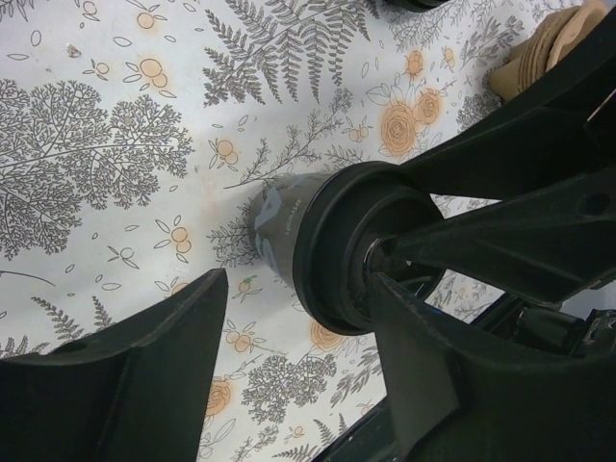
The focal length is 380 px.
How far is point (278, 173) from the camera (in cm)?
26.1
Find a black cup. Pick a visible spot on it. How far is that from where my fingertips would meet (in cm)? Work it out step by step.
Where the fingertips would meet: at (296, 280), depth ~ 14.9 cm
Black cup: at (323, 226), depth ~ 16.3 cm
Forward = object depth - fingertip depth = 16.3 - 14.9 = 1.4 cm
Right of the fingertips ~ 1.1 cm
Down from the fingertips ~ -2.1 cm
Total distance = sqrt(forward**2 + right**2 + down**2) = sqrt(1.4**2 + 1.1**2 + (-2.1)**2) = 2.8 cm
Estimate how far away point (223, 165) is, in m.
0.239
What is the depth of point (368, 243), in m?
0.167
